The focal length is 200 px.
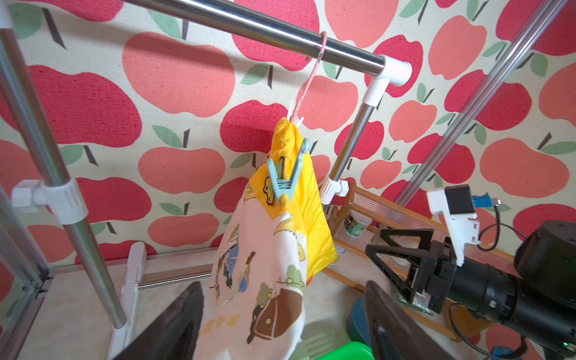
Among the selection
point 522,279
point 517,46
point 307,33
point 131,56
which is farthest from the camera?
point 517,46

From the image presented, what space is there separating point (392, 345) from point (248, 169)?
1.653ft

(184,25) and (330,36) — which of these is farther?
(330,36)

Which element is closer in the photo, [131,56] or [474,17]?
[131,56]

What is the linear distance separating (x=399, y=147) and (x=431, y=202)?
0.542m

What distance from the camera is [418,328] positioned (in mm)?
66

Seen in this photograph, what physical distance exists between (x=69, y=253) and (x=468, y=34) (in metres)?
1.171

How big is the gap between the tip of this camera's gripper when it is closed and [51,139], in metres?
0.254

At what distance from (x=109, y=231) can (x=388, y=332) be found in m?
0.650

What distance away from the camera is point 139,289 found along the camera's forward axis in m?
0.491

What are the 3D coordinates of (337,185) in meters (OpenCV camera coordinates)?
(0.098, 0.015, 0.369)

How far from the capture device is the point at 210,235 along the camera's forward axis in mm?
642

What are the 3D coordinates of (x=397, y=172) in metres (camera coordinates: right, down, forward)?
(0.452, -0.014, 0.803)

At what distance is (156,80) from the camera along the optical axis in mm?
367

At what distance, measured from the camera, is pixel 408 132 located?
0.693 meters

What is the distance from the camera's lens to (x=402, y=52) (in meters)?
0.520

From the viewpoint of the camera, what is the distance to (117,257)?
0.562 metres

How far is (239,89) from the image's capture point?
1.408 ft

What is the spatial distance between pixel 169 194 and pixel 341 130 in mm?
498

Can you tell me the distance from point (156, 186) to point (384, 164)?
73.0 cm

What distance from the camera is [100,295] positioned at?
0.326 meters

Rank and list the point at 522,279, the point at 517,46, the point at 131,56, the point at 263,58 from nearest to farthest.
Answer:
the point at 522,279 < the point at 131,56 < the point at 263,58 < the point at 517,46

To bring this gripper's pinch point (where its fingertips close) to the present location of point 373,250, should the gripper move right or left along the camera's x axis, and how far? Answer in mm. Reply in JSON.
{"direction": "right", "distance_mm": 134}

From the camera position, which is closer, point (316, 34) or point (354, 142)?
point (316, 34)

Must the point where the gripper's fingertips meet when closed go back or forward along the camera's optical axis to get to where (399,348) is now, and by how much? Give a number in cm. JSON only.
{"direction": "back", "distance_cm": 2.7}

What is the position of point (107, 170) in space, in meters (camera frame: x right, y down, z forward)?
(-0.372, -0.011, 0.424)

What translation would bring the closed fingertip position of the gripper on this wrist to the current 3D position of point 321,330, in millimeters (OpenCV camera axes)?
(105, 350, 463)
